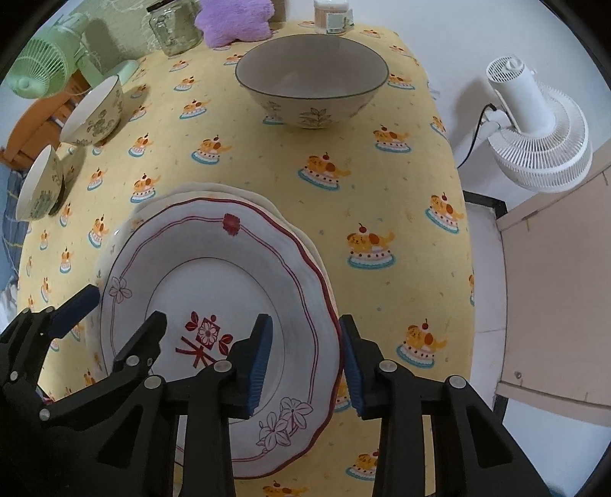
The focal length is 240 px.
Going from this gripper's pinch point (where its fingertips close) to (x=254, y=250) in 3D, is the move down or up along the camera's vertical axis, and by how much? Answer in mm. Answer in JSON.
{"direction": "up", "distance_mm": 43}

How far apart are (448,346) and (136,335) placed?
0.221 metres

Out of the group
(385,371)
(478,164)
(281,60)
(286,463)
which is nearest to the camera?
(385,371)

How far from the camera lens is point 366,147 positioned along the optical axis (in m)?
0.197

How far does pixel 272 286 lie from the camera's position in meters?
0.134

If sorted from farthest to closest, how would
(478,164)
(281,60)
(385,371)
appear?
(478,164), (281,60), (385,371)

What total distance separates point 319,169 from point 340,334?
142mm

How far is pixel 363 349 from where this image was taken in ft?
0.288

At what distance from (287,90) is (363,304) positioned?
208 mm

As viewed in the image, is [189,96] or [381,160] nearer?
[381,160]

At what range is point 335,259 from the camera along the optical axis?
17.6 cm

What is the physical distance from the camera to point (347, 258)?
0.578 ft

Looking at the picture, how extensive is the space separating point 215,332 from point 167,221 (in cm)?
8.0

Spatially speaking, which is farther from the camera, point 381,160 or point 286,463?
point 381,160

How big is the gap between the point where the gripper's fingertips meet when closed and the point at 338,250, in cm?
7.1

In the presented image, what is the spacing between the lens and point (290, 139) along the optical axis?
0.201m

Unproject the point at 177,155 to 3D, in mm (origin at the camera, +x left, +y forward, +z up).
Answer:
(134, 205, 112)

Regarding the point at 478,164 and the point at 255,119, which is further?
the point at 478,164

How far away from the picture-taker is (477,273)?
0.875m

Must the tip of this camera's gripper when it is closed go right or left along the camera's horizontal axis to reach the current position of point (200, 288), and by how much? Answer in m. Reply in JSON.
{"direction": "left", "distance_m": 0.070}

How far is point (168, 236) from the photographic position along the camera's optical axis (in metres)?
0.139

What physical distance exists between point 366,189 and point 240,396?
17.7cm

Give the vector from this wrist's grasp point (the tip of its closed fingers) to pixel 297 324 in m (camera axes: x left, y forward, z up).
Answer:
(0.004, -0.007, 0.003)

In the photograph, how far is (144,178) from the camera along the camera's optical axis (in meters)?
0.202

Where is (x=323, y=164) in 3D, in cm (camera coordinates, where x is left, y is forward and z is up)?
(-1.7, 19.4, 8.5)

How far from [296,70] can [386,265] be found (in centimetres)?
20.5

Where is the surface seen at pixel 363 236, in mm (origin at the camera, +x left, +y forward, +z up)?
(-46, 179, 20)
